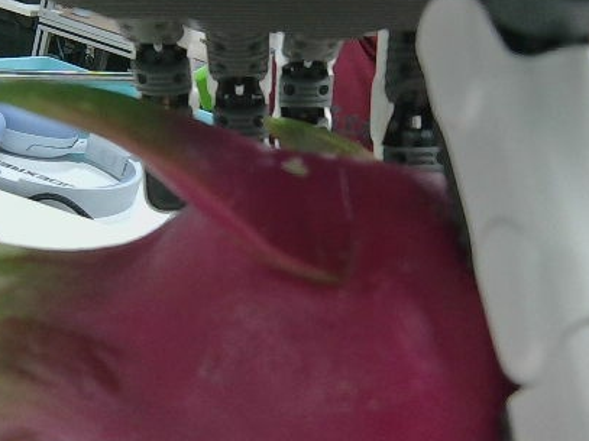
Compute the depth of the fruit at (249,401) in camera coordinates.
Approx. 98 mm.
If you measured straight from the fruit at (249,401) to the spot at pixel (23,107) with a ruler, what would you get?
Approx. 69 mm.
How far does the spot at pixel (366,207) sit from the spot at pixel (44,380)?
Approx. 58 mm.
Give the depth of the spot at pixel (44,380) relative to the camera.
Approx. 105 mm.
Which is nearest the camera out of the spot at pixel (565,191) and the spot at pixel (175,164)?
The spot at pixel (565,191).
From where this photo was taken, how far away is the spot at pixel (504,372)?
Approx. 83 mm.
